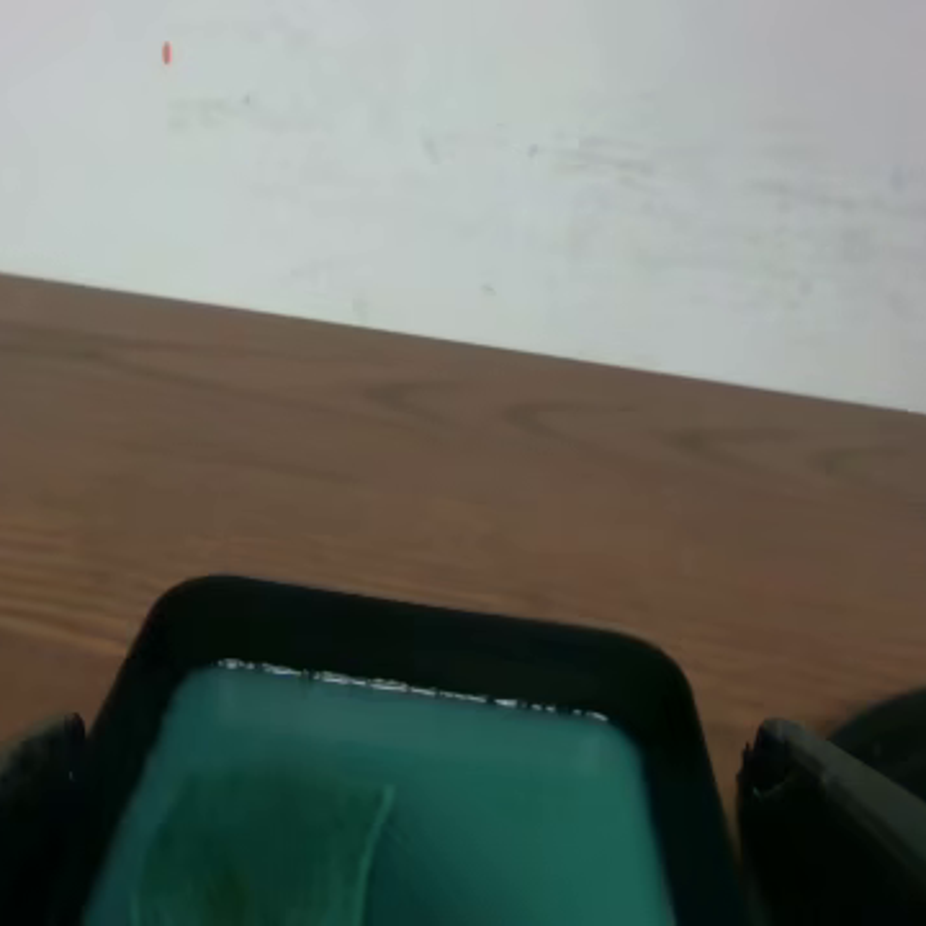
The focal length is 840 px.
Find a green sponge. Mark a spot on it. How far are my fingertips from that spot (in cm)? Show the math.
Where the fingertips would meet: at (413, 760), depth ≈ 9.5 cm
Green sponge: at (268, 834), depth ≈ 24.6 cm
Forward = object depth − fingertip depth = 24.6 − 9.5 = 15.1 cm
Right of the fingertips ≈ -4.4 cm
Down from the fingertips ≈ 7.6 cm
Distance = √(forward² + right² + down²) = √(15.1² + (-4.4)² + 7.6²) = 17.5 cm
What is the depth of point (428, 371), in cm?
56.3
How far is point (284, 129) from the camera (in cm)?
54.1
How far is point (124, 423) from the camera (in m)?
0.462
